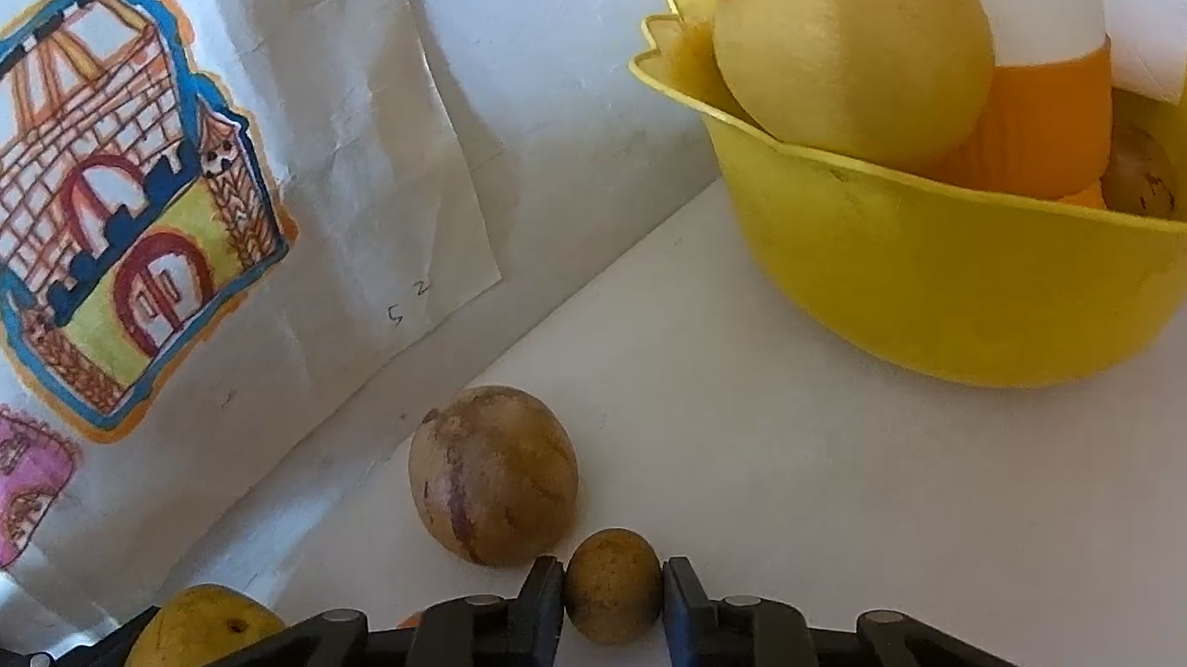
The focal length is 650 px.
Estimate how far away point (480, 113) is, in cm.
18.8
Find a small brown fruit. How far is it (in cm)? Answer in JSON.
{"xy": [491, 465], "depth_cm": 16.8}
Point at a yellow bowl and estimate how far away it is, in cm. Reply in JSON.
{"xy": [959, 284], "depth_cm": 13.3}
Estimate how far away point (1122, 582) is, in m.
0.139
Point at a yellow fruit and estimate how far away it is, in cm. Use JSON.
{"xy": [853, 42], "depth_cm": 9.3}
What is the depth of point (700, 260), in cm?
25.0
